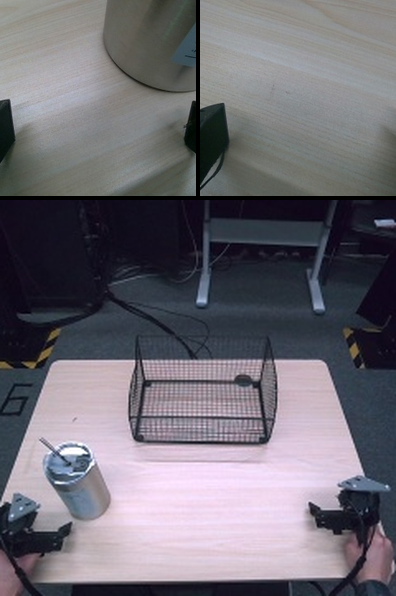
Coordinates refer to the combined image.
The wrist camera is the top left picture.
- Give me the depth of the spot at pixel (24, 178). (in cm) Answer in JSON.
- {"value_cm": 8.3}
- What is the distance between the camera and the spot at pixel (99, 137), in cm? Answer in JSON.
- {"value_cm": 9.5}
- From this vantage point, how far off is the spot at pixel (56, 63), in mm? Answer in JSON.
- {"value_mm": 116}
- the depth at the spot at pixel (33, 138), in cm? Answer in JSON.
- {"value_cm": 9.2}
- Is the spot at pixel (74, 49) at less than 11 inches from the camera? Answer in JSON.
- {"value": true}
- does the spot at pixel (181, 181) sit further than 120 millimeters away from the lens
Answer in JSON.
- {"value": false}
